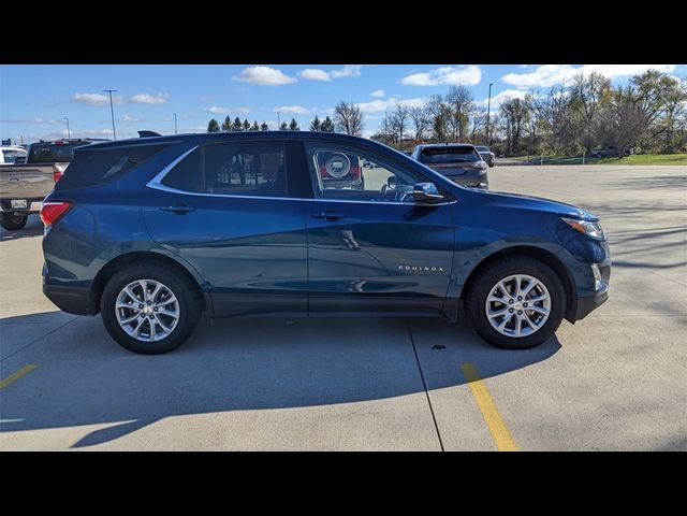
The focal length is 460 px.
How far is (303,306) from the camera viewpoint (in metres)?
3.97

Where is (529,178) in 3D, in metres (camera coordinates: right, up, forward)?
(10.44, 4.42, 25.78)

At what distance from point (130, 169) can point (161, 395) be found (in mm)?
1926

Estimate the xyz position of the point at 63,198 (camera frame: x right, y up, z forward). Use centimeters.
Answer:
(-239, 51, 392)

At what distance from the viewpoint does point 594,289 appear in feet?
12.7

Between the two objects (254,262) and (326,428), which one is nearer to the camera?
(326,428)

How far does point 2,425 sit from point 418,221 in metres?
3.27

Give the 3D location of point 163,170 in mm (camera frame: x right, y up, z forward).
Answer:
(-1535, 747, 3924)

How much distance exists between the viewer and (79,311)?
4.01 metres

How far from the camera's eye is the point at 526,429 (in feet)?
9.32

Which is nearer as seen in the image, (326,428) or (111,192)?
(326,428)

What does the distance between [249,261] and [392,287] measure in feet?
4.00

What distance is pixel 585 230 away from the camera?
12.7ft

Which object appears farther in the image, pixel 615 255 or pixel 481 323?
pixel 615 255

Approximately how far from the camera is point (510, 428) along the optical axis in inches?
112

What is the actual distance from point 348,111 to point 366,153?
60.1m

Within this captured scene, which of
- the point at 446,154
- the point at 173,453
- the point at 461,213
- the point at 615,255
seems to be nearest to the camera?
the point at 173,453

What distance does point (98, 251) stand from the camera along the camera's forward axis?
386 cm

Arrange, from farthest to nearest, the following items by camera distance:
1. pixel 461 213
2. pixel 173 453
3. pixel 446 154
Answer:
pixel 446 154
pixel 461 213
pixel 173 453

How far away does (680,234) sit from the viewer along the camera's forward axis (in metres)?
8.55

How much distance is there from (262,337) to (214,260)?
0.95m

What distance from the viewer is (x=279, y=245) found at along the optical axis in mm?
3812

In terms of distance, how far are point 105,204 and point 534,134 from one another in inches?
2964
